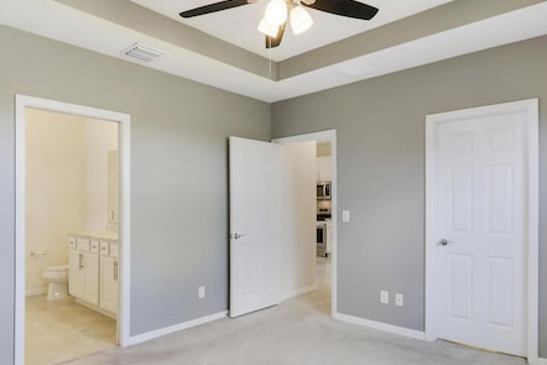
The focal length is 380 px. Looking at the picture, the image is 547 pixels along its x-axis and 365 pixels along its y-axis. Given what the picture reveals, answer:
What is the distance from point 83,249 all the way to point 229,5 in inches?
137

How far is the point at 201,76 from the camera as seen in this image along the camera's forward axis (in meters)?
3.83

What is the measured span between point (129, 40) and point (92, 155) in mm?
3199

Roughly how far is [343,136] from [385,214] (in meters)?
0.95

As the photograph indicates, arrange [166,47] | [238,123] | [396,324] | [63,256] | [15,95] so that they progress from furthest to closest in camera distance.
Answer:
[63,256], [238,123], [396,324], [166,47], [15,95]

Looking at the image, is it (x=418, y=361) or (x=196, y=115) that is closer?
(x=418, y=361)

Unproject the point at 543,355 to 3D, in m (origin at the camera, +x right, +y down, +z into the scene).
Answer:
(2.07, 1.34, 2.98)

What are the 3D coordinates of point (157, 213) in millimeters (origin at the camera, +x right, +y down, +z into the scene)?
(-1107, 300, 3545)

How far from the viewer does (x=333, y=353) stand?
3.17 m

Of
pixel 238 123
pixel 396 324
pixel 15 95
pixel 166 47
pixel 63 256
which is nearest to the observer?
pixel 15 95

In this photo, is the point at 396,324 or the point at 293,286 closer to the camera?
the point at 396,324

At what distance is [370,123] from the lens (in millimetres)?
4033

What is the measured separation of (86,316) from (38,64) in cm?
271

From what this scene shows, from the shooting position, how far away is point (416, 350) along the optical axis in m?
3.27

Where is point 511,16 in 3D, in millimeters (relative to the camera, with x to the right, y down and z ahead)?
(1604, -1110, 2814)

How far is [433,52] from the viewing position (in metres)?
3.42

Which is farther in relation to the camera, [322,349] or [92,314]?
[92,314]

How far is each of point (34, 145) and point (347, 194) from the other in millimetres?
4344

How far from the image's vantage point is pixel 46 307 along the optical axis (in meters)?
4.37

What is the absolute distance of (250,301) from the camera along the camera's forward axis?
4.27m

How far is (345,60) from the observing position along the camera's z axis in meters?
3.54

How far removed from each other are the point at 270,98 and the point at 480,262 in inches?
111

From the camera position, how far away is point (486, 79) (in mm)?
3371
